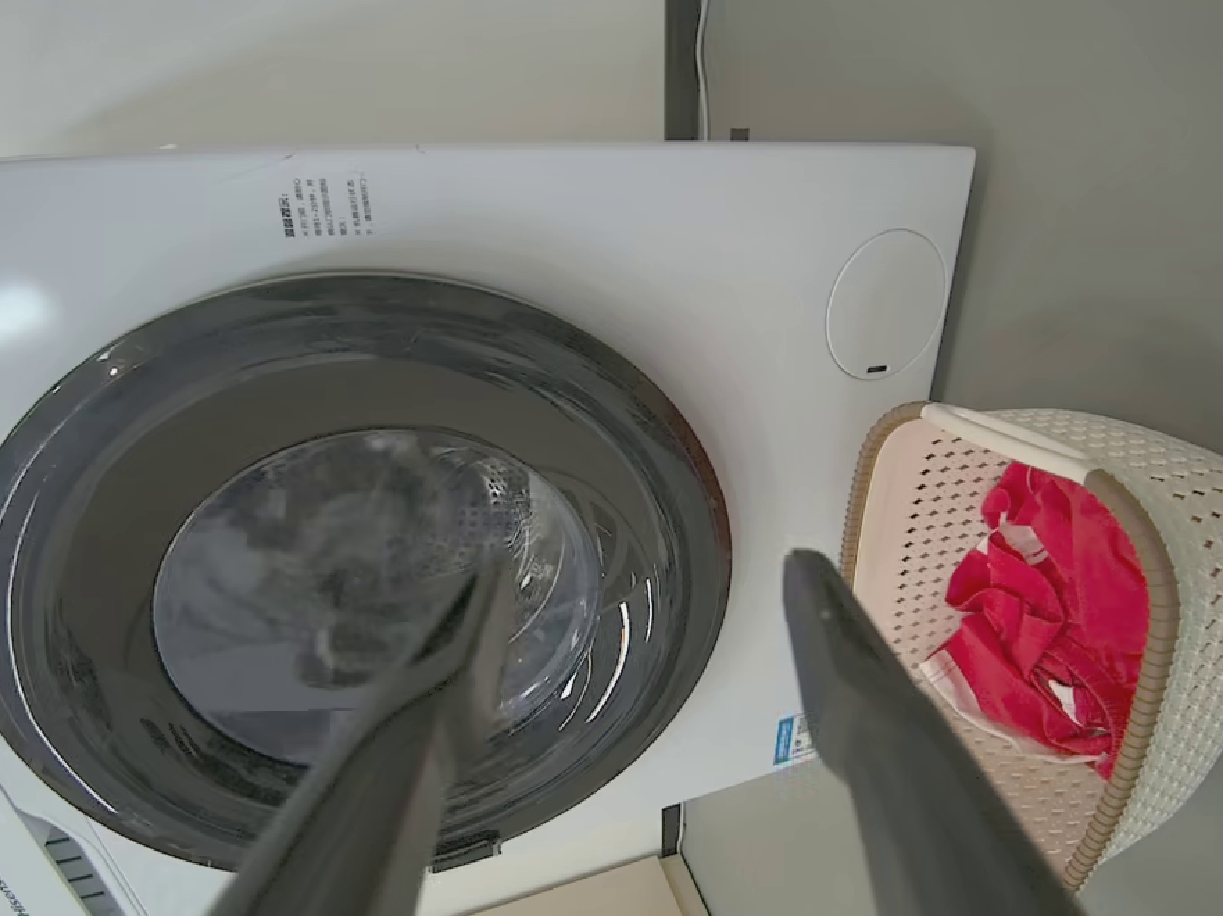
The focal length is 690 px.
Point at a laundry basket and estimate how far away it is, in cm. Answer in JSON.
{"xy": [1200, 512], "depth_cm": 32.0}
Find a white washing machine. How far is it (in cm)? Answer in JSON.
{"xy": [102, 355], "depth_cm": 35.1}
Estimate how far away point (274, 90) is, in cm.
76.1
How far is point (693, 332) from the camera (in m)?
0.473
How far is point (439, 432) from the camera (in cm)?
43.0
